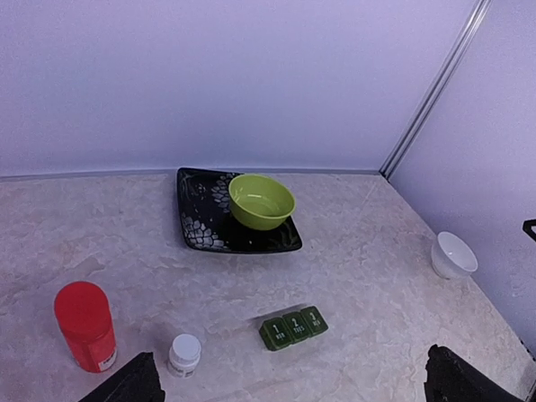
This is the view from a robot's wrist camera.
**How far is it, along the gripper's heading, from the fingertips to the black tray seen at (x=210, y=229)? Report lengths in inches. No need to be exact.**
14 in

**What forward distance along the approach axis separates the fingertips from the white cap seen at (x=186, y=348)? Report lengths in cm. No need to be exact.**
14 cm

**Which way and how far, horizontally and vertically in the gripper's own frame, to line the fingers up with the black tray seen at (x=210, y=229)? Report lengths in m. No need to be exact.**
0.12 m to the left; 0.15 m down

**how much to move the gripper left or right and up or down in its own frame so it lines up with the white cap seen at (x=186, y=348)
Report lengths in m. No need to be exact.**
0.10 m to the left; 0.16 m down

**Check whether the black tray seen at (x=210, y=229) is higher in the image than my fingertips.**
yes

